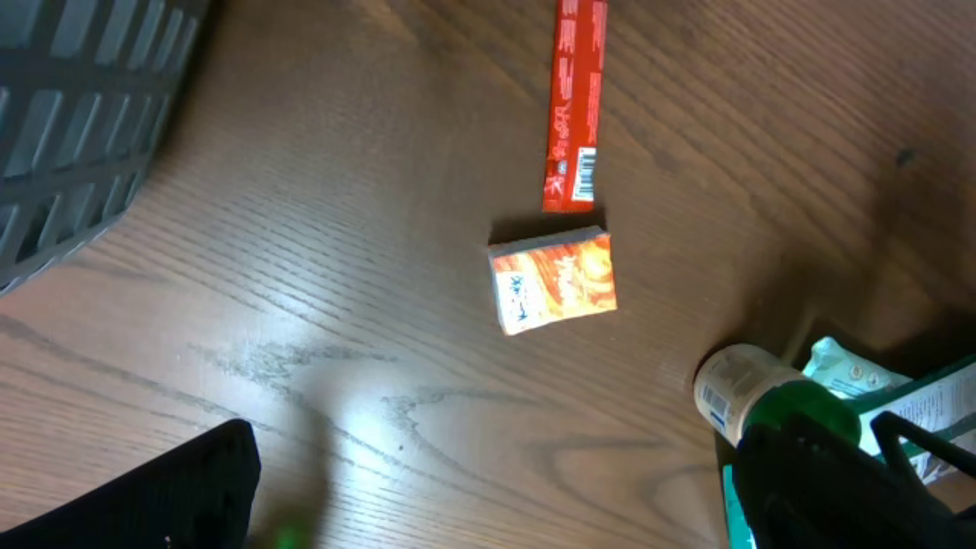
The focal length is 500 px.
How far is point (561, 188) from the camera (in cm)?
30.4
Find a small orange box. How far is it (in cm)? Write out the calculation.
Location: (551, 269)
Opposite edges: (495, 291), (612, 269)
Size in the image = √((612 − 495)² + (291 − 269)²) = 119 px
Physical size ≈ 7.3 cm
Distance from the camera = focal length × physical size / size in the image = 500 × 7.3 / 119 = 30.7 cm
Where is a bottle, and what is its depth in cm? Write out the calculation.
Location: (751, 391)
Opposite edges: (694, 396), (831, 394)
Size in the image = √((831 − 694)² + (396 − 394)²) = 137 px
Physical size ≈ 8.6 cm
Distance from the camera = focal length × physical size / size in the image = 500 × 8.6 / 137 = 31.4 cm
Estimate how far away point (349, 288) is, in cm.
30.9
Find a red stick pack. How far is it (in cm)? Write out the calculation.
Location: (568, 112)
Opposite edges: (551, 104), (598, 107)
Size in the image = √((598 − 551)² + (107 − 104)²) = 47 px
Physical size ≈ 2.8 cm
Distance from the camera = focal length × physical size / size in the image = 500 × 2.8 / 47 = 29.8 cm
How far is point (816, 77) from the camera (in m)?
0.323
